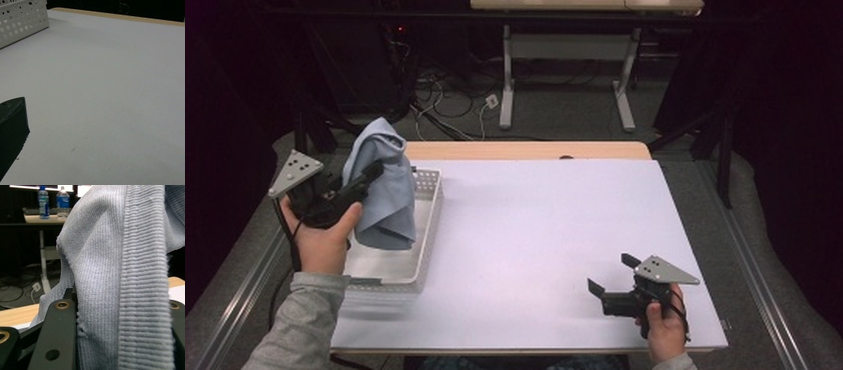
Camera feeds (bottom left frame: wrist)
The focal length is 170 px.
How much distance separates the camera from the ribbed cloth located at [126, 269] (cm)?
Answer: 7.1 centimetres.
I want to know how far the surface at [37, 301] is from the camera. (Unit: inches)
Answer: 61.6 inches.
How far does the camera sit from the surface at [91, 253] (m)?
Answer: 0.083 metres.
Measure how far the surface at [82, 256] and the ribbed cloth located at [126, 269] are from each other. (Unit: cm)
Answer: 2.6 centimetres.
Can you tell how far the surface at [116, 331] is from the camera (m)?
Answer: 0.070 metres.
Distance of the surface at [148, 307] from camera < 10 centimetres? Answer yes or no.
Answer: Yes.
